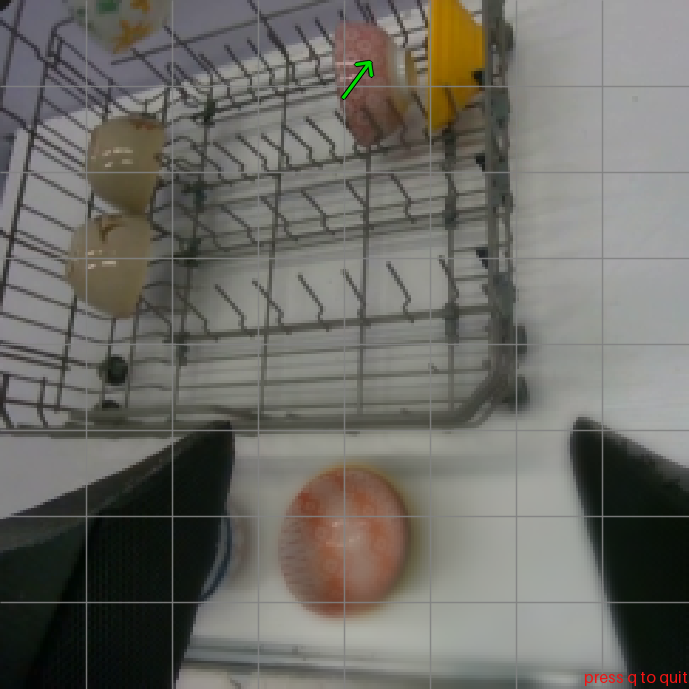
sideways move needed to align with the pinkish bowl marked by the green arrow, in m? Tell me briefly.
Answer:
It comes to 0.033 metres left.
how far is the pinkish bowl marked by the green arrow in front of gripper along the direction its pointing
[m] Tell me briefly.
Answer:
The pinkish bowl marked by the green arrow is 0.434 metres ahead.
